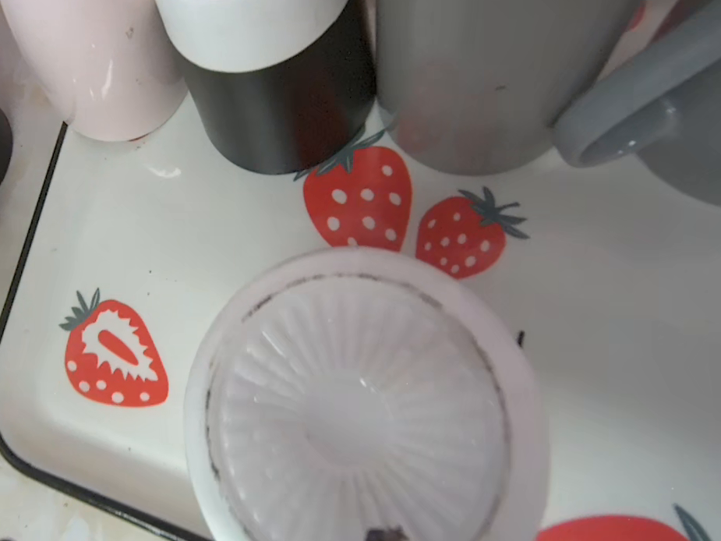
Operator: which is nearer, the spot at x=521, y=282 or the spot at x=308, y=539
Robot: spot at x=308, y=539
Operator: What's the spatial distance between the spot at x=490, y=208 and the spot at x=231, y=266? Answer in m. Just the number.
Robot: 0.112
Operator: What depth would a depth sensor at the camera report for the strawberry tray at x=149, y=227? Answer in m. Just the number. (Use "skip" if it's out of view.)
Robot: 0.248
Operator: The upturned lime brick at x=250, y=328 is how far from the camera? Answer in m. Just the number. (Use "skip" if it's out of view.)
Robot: skip
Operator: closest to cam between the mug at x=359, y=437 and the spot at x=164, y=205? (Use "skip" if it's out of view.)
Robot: mug at x=359, y=437
